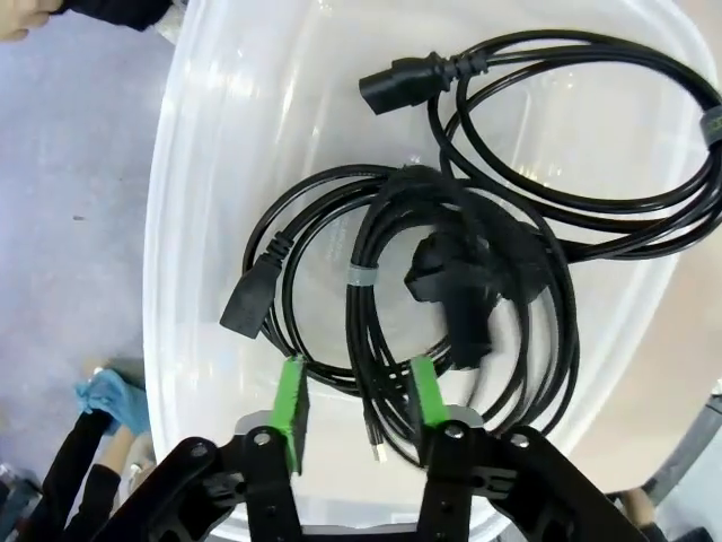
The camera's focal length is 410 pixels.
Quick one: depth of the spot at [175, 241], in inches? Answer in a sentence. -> The distance between the lens and the spot at [175, 241] is 5.5 inches.
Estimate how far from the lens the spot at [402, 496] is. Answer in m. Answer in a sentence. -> The camera sees the spot at [402, 496] at a depth of 0.374 meters.
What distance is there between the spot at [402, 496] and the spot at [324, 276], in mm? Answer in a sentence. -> A straight line from the spot at [402, 496] to the spot at [324, 276] would be 261 millimeters long.
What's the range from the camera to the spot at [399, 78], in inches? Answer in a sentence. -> The distance between the lens and the spot at [399, 78] is 7.2 inches.
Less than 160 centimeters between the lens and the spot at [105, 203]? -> yep
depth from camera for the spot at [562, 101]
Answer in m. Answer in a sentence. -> Seen from the camera, the spot at [562, 101] lies at a depth of 0.225 meters.
